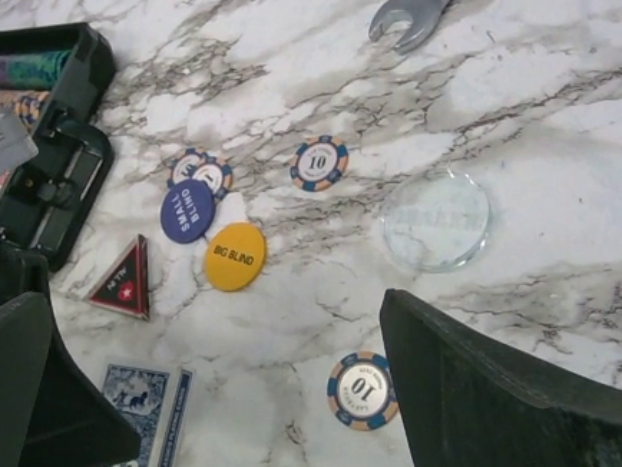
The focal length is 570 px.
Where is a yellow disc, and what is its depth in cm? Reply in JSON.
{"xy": [235, 257], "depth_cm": 37.2}
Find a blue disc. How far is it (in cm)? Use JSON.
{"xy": [187, 211], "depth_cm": 40.8}
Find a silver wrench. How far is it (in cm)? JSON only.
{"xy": [420, 6], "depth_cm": 36.2}
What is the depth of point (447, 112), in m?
0.328
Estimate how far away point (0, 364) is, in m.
0.120
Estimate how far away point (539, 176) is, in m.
0.284
